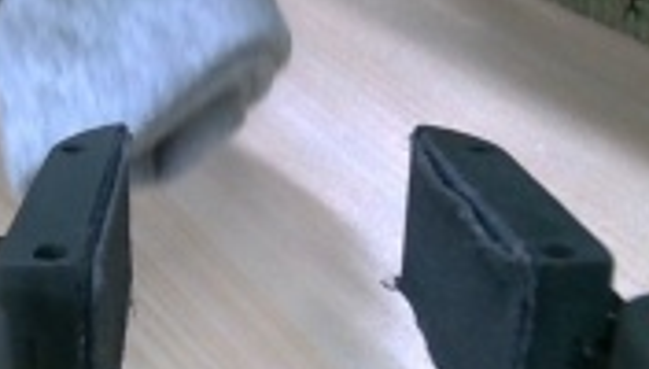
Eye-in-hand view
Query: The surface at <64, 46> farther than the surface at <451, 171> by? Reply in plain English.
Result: How much farther the surface at <64, 46> is than the surface at <451, 171> from the camera: 31 mm.
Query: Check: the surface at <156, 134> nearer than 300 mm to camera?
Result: yep
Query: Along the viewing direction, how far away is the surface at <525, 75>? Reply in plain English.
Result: The z-distance from the camera to the surface at <525, 75> is 180 mm.
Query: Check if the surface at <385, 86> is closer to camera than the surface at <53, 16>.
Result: nope
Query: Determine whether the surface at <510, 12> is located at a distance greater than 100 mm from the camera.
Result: yep
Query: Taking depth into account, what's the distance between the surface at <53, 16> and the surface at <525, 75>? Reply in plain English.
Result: In the real scene, the surface at <53, 16> and the surface at <525, 75> are separated by 103 mm, point to point.
